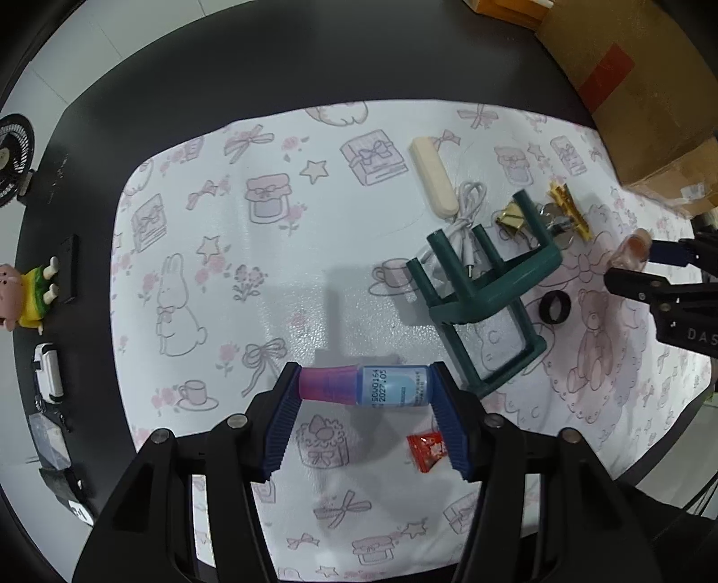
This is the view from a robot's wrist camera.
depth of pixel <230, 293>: 16.0 cm
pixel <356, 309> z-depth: 16.2 cm
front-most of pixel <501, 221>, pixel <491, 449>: pixel <491, 449>
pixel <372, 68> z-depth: 18.4 cm
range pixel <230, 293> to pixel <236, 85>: 19.8 cm
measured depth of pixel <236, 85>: 17.9 cm
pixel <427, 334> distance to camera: 16.2 cm
